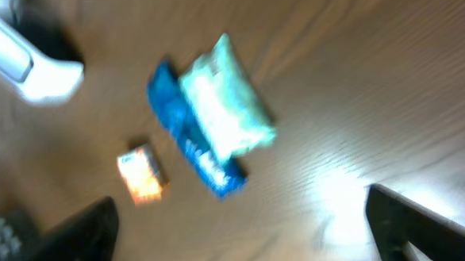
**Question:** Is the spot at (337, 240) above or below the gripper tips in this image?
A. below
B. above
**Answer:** A

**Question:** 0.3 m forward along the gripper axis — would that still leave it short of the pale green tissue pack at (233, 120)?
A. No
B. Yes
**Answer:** A

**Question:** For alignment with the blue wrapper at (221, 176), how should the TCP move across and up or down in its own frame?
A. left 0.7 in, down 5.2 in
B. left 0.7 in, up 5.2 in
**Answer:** A

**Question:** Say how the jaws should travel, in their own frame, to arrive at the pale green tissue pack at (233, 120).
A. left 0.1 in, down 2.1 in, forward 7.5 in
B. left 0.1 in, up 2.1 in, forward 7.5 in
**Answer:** A

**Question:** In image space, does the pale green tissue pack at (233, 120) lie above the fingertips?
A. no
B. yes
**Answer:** B

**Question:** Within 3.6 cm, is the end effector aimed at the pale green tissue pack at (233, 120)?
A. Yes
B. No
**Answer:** B

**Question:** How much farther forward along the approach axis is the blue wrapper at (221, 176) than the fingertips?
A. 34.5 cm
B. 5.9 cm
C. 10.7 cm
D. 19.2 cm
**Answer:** D

